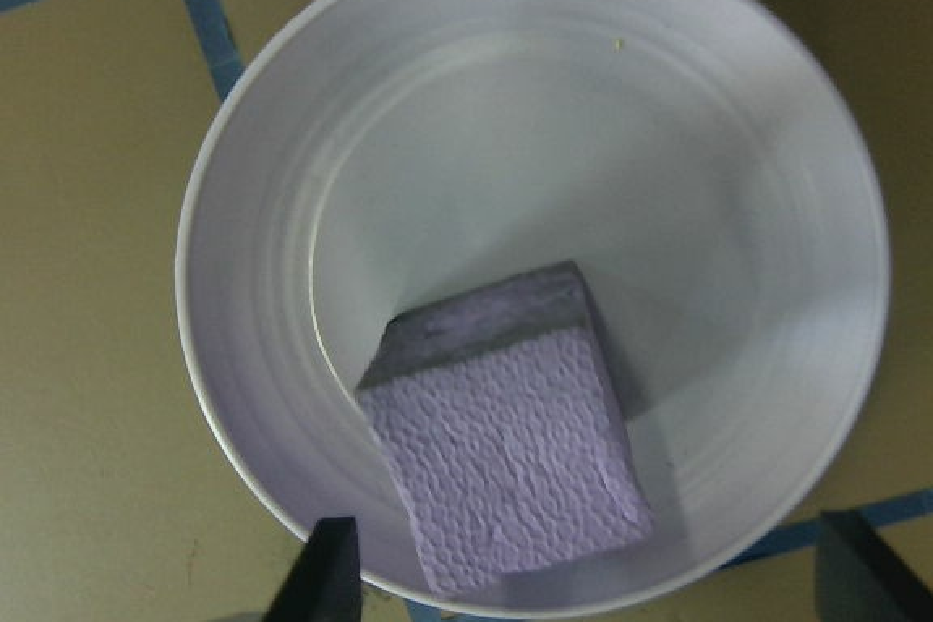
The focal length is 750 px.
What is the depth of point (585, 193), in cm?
22.6
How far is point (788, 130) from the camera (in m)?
0.212
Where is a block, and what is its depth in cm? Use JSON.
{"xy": [511, 457], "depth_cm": 17.7}
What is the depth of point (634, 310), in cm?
23.4
